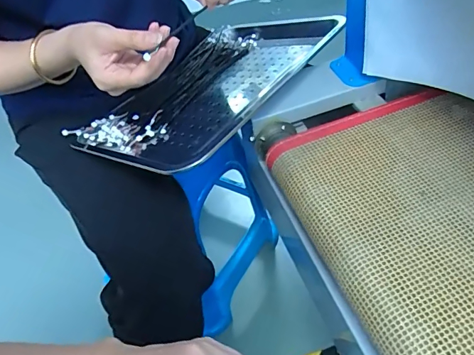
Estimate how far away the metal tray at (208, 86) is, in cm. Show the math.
Edges: (121, 163), (331, 16)
True span ≈ 39.2 cm
Apparent span = sqrt((331 - 121)^2 + (163 - 16)^2) = 256 px
Focal length ≈ 420 px
Distance = focal length * true span / apparent span = 420 * 39.2 / 256 = 64.3 cm
